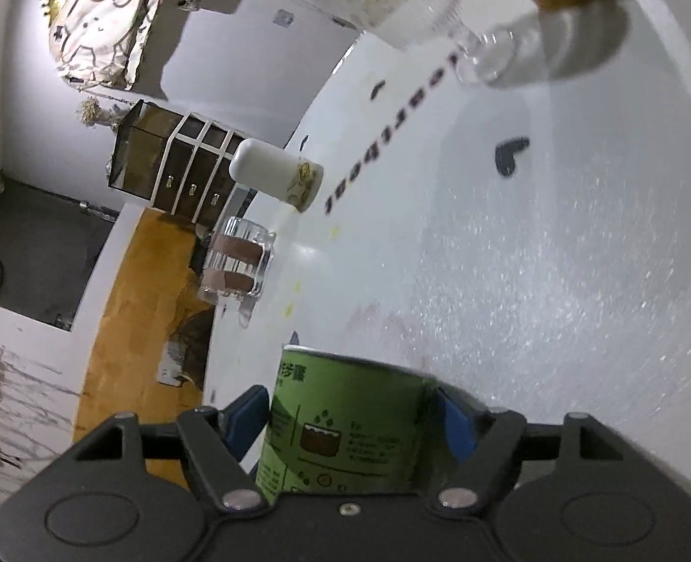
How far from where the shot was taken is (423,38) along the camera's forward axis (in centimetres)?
18.7

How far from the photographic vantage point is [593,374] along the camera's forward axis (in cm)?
10.4

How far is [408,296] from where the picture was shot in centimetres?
21.3

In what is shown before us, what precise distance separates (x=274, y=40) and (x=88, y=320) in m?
1.176

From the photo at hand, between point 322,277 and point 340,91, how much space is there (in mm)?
320

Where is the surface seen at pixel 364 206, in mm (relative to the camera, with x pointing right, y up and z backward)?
(15, 62, -302)

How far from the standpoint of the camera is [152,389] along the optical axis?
113.0 centimetres

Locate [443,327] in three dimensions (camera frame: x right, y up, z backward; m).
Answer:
(0.049, -0.023, -0.180)

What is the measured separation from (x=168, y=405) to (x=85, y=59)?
1286 mm

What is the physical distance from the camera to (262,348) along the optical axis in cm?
42.2

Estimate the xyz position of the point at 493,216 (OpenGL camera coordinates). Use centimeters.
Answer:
(7.4, 3.3, -17.2)

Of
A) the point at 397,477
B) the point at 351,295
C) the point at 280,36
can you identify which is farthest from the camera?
the point at 280,36

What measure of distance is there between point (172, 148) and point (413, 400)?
1.219 m

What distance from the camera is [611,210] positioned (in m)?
0.114

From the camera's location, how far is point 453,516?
4.9 centimetres

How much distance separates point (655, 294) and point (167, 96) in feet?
4.726

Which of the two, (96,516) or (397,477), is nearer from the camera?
(96,516)

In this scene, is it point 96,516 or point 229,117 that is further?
point 229,117

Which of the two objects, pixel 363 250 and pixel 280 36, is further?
pixel 280 36

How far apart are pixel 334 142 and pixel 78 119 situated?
135.1 cm

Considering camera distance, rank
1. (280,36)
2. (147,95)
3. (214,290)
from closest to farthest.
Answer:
(214,290) < (280,36) < (147,95)

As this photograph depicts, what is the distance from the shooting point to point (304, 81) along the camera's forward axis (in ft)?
3.709

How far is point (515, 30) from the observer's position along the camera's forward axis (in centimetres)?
18.9
